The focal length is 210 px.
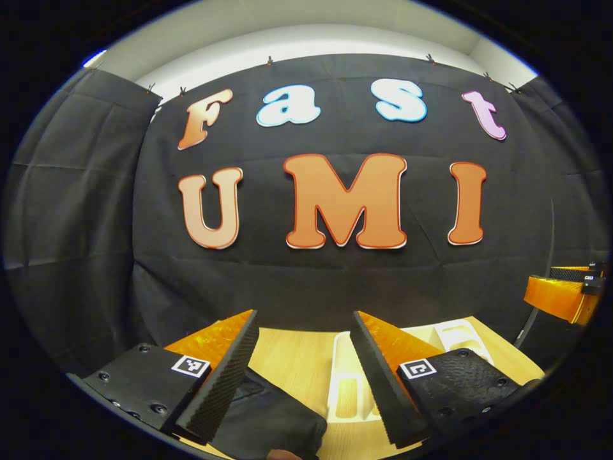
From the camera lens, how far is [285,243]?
641 mm

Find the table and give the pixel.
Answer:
(292, 358)

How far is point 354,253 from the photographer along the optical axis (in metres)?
0.62

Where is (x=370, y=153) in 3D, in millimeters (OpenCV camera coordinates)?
(196, -268, 570)

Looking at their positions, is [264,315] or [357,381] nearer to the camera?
[357,381]

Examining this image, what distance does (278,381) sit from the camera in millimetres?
399

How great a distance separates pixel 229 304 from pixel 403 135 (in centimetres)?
90.2

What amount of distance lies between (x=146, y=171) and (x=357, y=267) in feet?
3.09

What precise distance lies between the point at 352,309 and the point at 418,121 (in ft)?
2.58

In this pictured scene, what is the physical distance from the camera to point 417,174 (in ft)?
1.84

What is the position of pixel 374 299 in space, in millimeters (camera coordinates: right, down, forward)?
(235, 272, 639)

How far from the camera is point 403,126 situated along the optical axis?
0.54 metres

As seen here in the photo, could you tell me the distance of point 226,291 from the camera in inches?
26.22

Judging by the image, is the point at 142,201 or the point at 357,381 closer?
the point at 357,381

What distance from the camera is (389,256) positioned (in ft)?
1.98

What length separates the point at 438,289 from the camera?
604 mm

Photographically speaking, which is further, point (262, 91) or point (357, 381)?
point (262, 91)

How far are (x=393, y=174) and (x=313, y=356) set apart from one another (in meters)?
0.68
